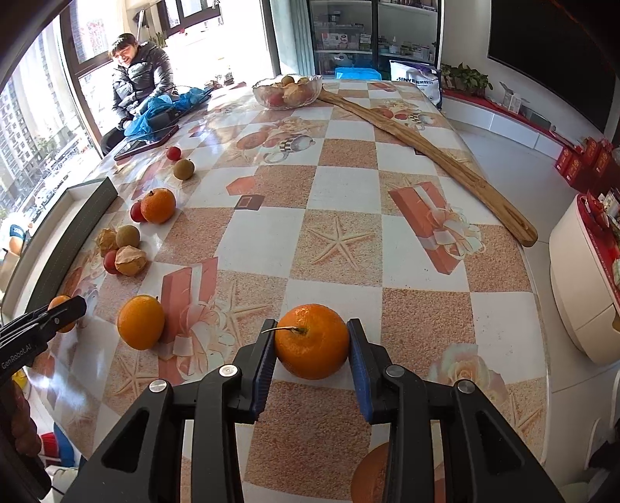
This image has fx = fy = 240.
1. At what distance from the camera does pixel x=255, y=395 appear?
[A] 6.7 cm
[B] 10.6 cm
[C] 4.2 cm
A
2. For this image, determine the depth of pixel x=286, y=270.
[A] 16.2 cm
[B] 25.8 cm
A
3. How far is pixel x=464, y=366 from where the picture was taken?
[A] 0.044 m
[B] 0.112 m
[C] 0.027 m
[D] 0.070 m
B
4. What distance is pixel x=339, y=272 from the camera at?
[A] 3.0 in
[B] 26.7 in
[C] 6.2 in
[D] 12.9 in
C
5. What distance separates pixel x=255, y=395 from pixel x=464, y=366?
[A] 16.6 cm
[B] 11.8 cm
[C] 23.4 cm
B
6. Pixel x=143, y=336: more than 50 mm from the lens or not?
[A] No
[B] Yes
B
